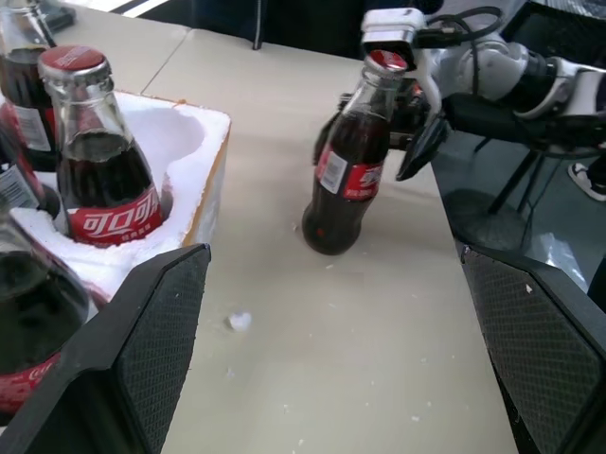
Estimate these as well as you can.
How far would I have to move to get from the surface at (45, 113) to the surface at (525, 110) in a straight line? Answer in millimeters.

412mm.

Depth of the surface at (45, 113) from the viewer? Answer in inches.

9.8in.

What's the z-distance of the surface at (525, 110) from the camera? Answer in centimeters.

36.6cm.

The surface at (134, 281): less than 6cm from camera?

No.

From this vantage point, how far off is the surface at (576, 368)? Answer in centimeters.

6.1cm.

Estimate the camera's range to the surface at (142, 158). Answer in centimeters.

20.5cm.

